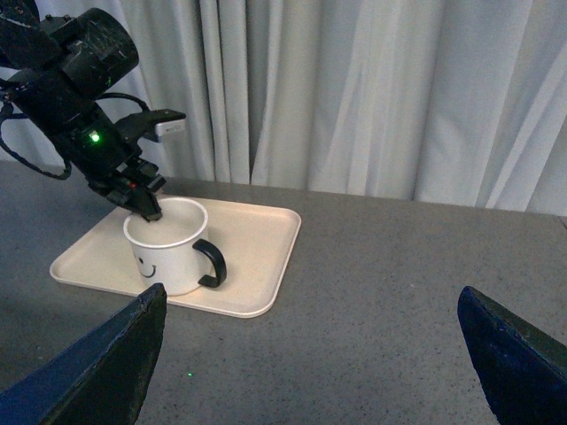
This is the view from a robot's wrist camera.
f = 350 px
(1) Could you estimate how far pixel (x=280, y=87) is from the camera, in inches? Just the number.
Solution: 22.2
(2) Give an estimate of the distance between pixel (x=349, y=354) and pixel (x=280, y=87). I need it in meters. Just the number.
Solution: 0.410
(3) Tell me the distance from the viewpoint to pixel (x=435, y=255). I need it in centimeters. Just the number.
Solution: 49.3
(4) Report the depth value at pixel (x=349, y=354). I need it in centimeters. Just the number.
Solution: 35.9
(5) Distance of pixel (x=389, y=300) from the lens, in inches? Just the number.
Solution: 16.5
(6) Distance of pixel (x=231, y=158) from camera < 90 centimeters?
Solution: yes
